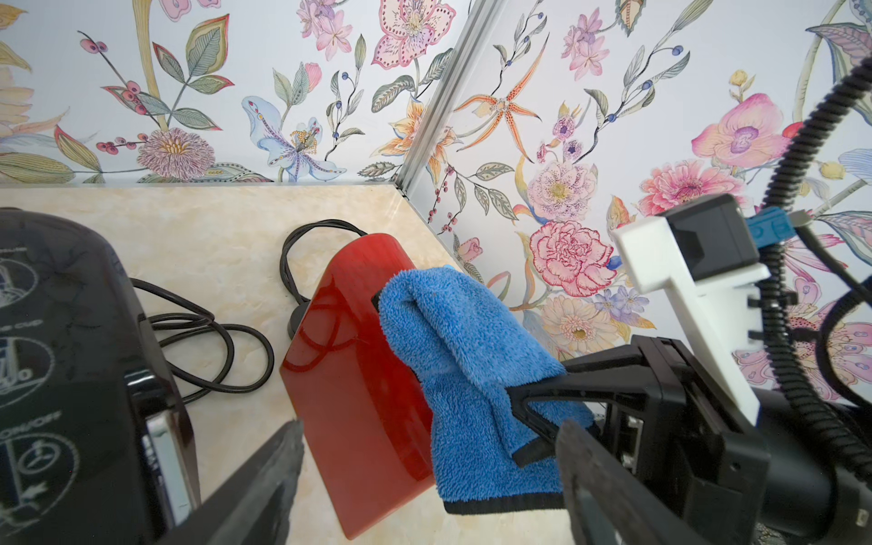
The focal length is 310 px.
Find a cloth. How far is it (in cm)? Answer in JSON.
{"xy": [472, 359], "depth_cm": 16.6}
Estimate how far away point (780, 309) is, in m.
0.133
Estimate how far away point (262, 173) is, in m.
0.556
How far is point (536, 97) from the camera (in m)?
0.573
